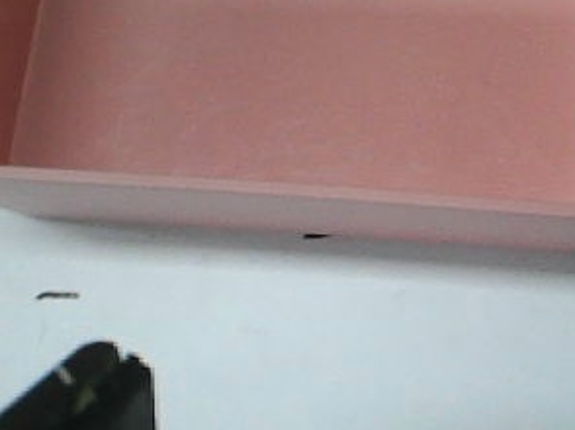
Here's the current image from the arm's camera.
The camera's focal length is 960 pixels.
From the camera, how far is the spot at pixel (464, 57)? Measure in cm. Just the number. 36
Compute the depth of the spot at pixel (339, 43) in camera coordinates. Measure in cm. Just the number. 37
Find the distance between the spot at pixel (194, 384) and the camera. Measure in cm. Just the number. 36
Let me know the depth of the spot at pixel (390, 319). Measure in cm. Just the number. 35
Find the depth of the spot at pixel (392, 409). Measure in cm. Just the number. 34
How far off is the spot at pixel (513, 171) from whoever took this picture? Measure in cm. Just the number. 35
